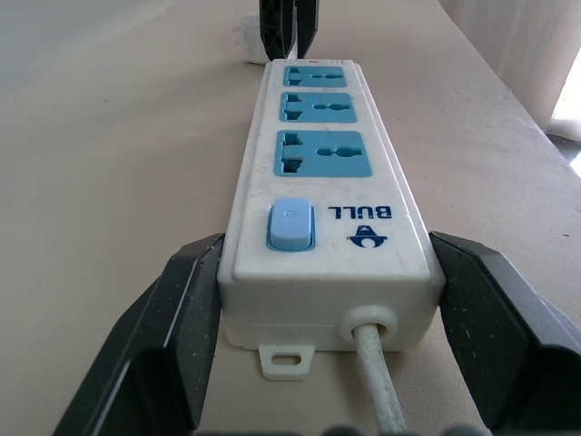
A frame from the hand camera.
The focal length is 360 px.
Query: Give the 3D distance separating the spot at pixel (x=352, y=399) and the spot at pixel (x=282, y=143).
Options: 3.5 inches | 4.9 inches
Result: 3.5 inches
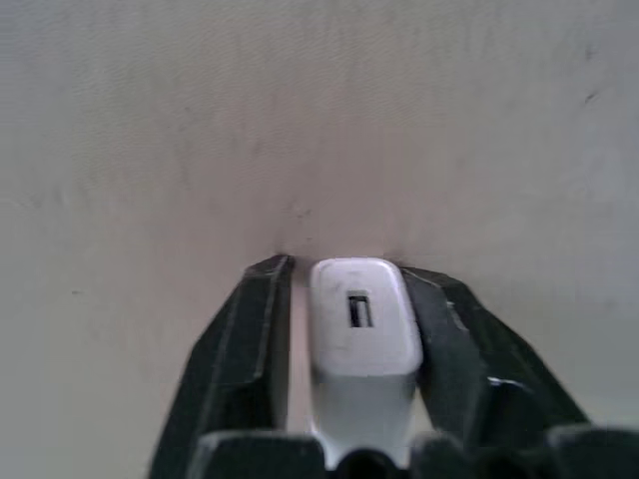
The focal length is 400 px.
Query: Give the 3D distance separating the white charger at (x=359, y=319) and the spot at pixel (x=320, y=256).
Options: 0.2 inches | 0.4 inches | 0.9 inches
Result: 0.9 inches
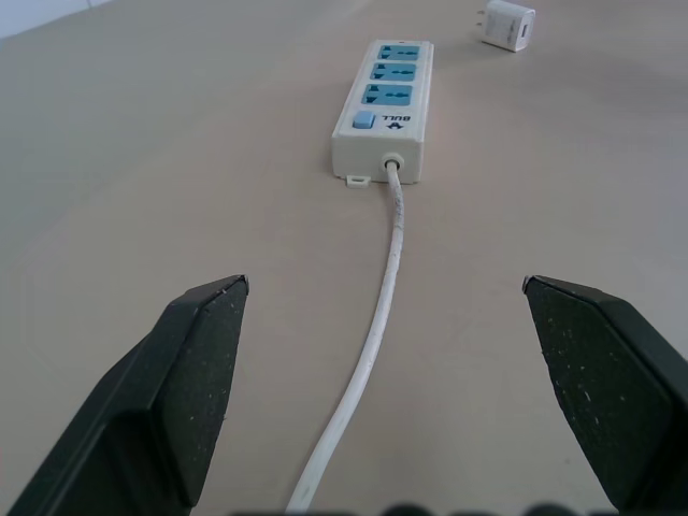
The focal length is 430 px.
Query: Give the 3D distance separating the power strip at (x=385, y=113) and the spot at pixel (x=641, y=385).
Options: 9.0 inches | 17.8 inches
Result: 9.0 inches
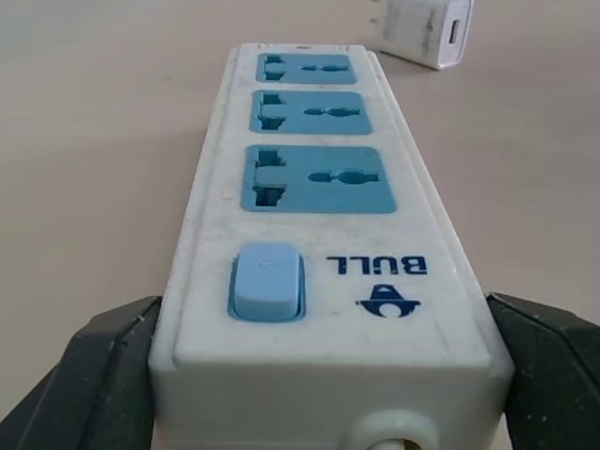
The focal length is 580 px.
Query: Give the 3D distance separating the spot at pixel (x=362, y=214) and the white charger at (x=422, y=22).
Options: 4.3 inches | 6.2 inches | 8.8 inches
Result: 8.8 inches
